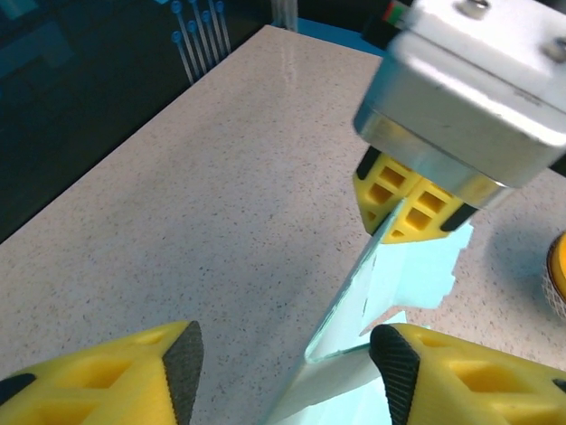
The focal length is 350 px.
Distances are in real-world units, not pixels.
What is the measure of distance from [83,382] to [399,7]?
0.141m

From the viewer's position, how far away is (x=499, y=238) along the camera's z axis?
413mm

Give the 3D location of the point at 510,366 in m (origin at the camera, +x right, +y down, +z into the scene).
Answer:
(0.043, 0.029, 0.065)

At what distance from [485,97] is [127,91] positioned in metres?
0.567

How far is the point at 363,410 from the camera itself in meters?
0.313

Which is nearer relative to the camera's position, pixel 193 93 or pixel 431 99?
pixel 431 99

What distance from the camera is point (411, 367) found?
73 mm

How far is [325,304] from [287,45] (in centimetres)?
52.2

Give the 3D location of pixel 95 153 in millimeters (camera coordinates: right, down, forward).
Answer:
(-284, -90, 531)

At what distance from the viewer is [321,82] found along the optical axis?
609mm

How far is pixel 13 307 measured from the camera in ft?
1.345

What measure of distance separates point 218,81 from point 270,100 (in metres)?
0.115

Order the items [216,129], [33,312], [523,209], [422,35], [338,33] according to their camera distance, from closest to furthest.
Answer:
[422,35], [33,312], [523,209], [216,129], [338,33]

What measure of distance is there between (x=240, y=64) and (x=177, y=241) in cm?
38.2

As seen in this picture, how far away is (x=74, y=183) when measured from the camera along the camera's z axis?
52.0 centimetres

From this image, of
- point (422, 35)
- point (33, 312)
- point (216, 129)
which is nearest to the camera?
point (422, 35)

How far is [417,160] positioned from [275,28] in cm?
73.6

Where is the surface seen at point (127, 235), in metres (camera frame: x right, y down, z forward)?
(-0.202, 0.030, 0.456)

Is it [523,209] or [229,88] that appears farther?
[229,88]

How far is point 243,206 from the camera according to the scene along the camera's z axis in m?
0.470

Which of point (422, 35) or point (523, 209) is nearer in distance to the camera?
point (422, 35)

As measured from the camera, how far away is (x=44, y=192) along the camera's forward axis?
0.488 m

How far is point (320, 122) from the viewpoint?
0.551m
